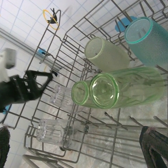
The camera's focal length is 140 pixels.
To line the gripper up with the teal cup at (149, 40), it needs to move 0.137 m to the right.
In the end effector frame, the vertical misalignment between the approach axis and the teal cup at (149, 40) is 0.037 m up.
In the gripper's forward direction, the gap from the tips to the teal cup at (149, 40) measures 0.188 m.
